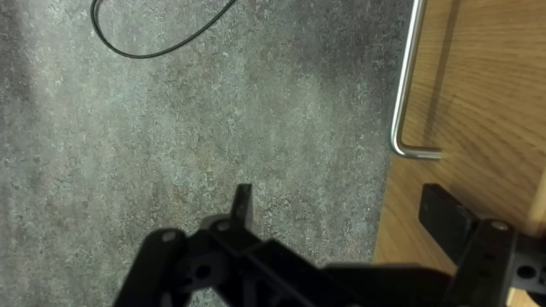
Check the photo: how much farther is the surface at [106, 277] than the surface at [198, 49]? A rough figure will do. 35 centimetres
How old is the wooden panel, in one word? Unknown
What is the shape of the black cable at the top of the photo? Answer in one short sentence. It bends in a smooth, open curve like a U.
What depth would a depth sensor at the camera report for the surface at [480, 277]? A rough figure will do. 8 centimetres
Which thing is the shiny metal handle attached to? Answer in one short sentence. The metal handle is on the wooden panel.
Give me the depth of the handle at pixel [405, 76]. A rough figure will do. 18 centimetres
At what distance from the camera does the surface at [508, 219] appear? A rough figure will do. 13 centimetres
